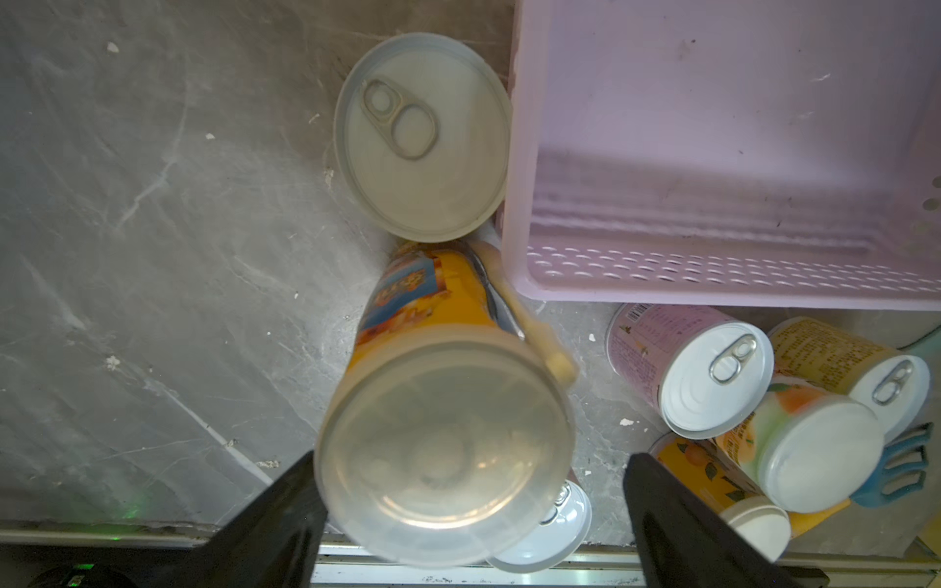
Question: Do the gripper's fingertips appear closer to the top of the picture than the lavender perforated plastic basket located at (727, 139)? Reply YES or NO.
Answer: NO

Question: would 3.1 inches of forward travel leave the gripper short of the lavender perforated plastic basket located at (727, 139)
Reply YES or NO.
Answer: YES

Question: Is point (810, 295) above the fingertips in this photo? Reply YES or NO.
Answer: YES

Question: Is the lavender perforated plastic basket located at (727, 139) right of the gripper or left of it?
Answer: right

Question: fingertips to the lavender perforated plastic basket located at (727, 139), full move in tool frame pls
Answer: right by 6.7 inches, up by 2.8 inches, forward by 6.9 inches

